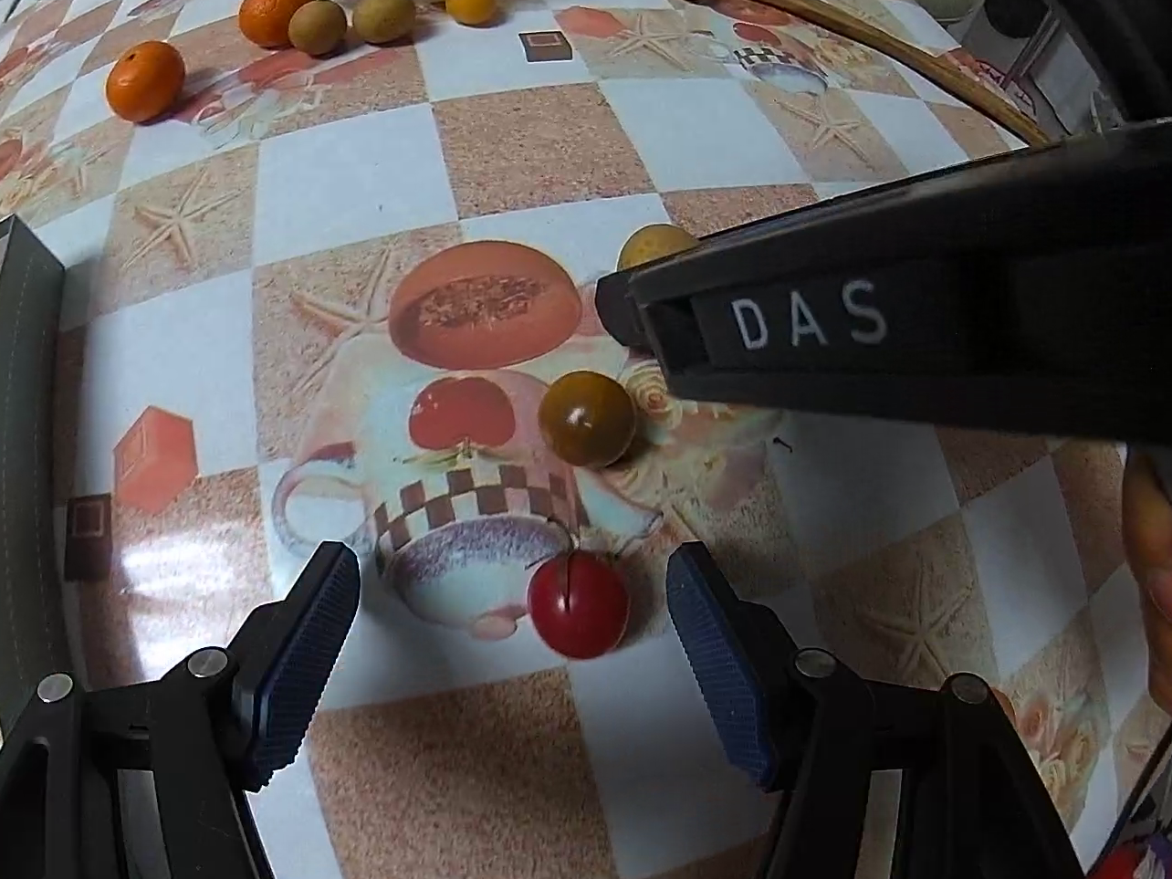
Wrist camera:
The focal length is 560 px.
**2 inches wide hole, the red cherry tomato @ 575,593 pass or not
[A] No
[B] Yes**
B

